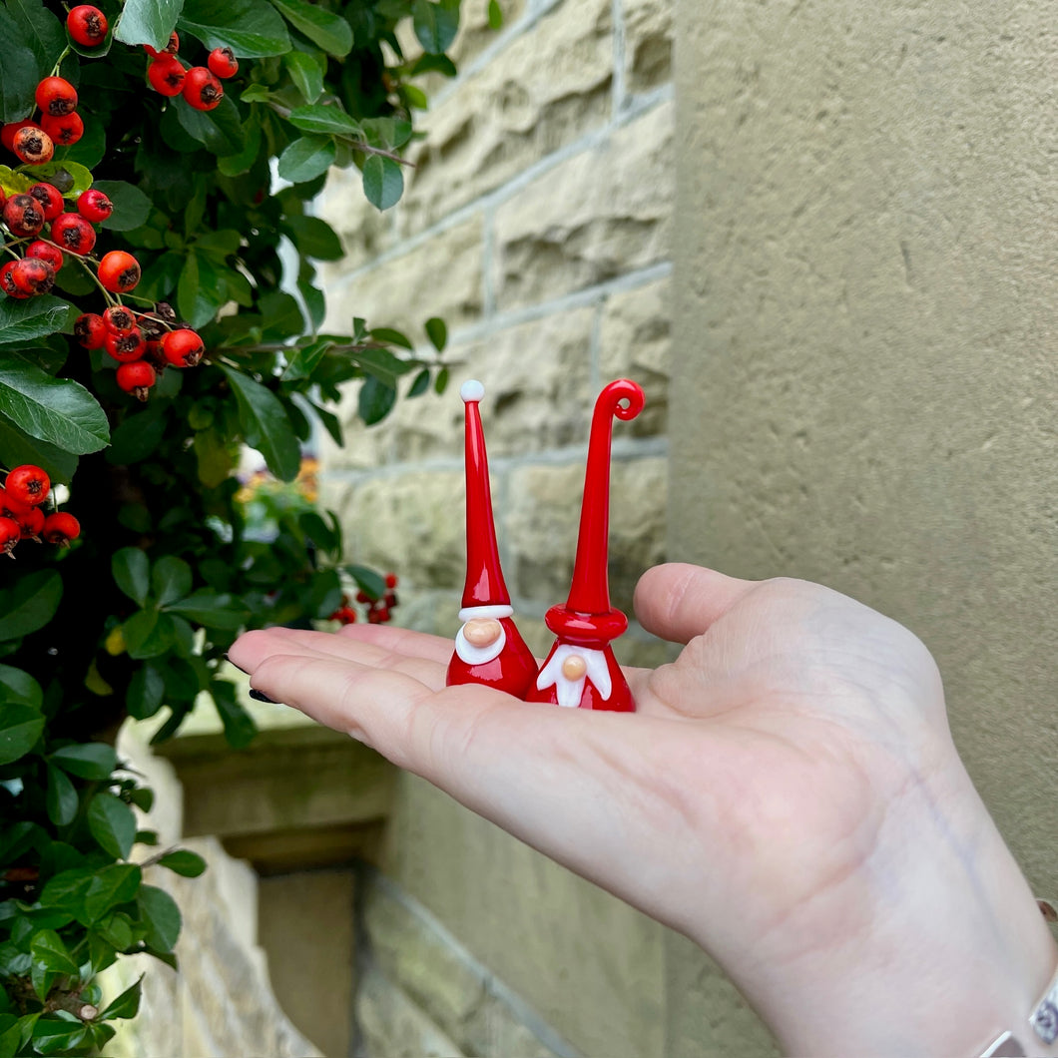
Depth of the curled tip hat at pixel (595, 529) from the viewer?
33.2 centimeters.
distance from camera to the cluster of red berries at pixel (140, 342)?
30.8 centimeters.
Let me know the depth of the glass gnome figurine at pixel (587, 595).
33.4 centimeters.
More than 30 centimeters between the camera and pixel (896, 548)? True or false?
True.
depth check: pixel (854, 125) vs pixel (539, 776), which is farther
Pixel (854, 125).
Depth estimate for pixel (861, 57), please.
37.6 centimeters.
